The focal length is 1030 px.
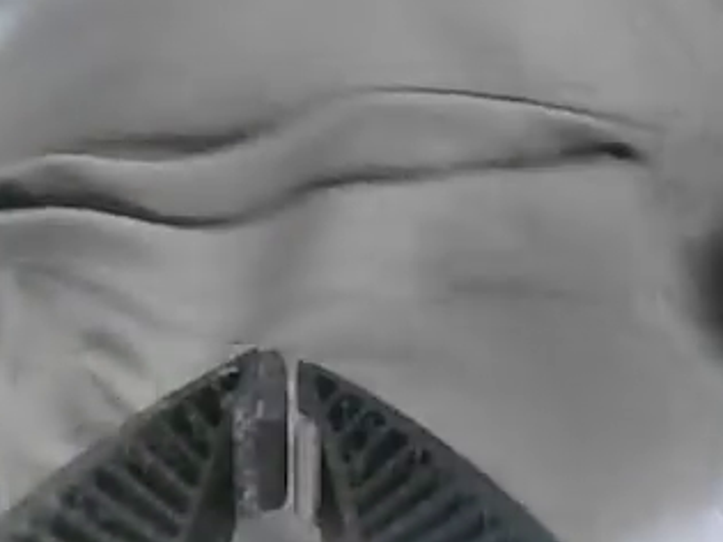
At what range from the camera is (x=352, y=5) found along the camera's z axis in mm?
150

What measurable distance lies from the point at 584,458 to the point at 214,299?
71 millimetres

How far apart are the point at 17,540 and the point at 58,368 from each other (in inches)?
2.94

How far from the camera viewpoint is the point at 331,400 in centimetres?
12.4

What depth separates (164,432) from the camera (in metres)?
0.114

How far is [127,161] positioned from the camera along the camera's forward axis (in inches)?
6.18

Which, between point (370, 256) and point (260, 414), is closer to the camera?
point (260, 414)

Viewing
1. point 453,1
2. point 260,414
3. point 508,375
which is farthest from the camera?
point 508,375

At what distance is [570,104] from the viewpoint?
157mm

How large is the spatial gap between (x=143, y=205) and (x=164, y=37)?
0.026 m

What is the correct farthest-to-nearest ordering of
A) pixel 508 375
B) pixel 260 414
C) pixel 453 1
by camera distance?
pixel 508 375, pixel 453 1, pixel 260 414

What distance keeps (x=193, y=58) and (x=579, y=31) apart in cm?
5.8

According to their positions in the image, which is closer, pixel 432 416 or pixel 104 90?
pixel 104 90

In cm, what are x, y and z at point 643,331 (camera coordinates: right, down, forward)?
(4.7, 1.0, 17.4)

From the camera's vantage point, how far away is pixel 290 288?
16.5cm

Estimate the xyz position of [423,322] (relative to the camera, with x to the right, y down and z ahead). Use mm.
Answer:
(10, 8, 169)

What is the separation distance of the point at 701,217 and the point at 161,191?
8.7 cm

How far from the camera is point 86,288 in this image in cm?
16.4

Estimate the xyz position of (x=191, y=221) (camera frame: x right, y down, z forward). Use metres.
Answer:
(-0.027, -0.008, 0.161)

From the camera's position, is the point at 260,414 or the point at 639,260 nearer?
the point at 260,414

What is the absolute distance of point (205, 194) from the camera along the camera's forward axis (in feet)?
0.522

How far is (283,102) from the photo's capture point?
0.509 ft

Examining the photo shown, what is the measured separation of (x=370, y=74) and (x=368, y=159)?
1.3 centimetres
